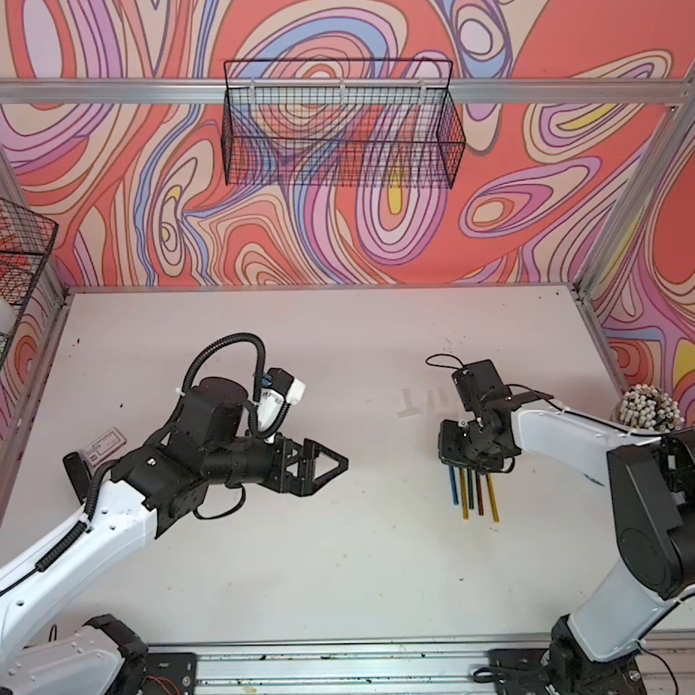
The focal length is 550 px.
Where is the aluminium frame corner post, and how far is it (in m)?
(57, 283), 1.223 m
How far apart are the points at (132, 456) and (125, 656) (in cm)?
25.0
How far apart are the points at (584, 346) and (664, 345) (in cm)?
16.0
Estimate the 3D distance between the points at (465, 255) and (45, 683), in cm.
105.0
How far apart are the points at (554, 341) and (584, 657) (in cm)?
64.8
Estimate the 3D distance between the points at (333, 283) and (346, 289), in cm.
3.2
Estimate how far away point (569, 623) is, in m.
0.661
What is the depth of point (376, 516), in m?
0.901
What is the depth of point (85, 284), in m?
1.256
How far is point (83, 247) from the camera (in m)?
1.176
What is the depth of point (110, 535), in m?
0.501
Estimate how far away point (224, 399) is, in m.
0.595
